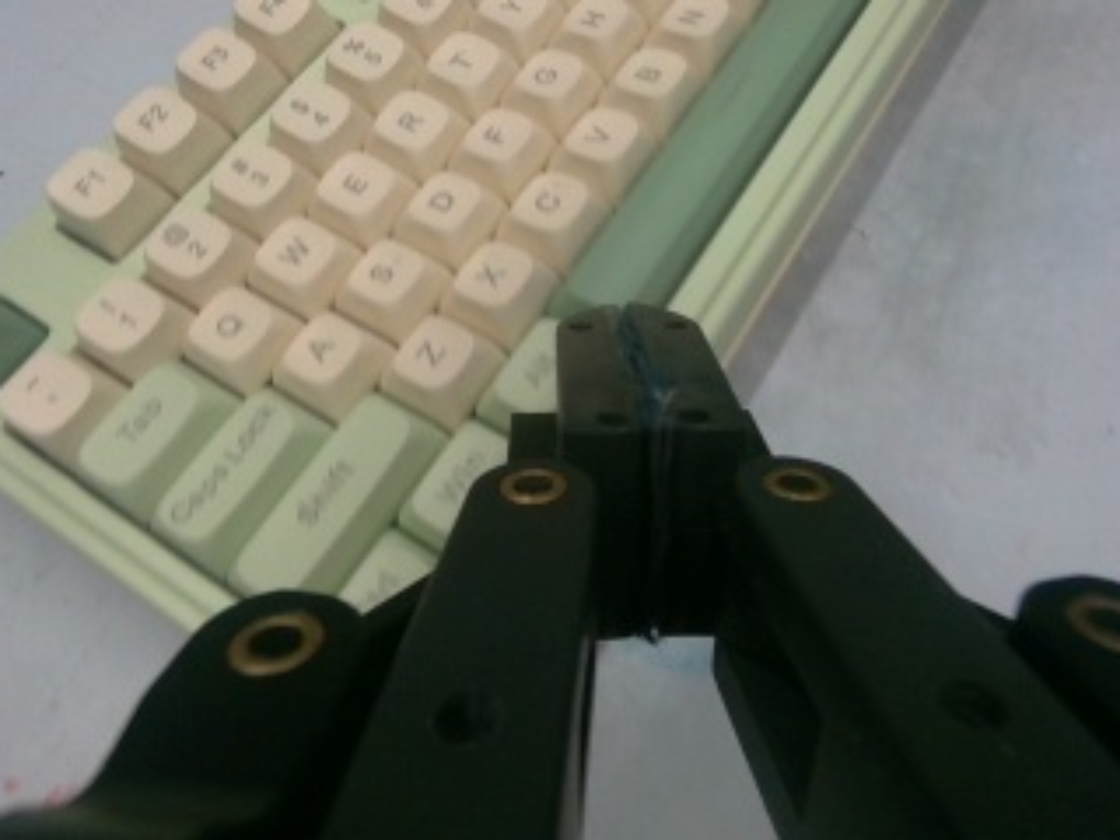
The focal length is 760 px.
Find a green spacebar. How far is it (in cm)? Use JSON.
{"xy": [638, 253], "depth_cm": 14.0}
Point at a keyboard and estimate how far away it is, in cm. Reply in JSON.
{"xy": [229, 365], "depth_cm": 13.8}
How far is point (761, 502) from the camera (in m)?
0.076
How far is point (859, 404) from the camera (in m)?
0.152
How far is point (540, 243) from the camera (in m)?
0.143
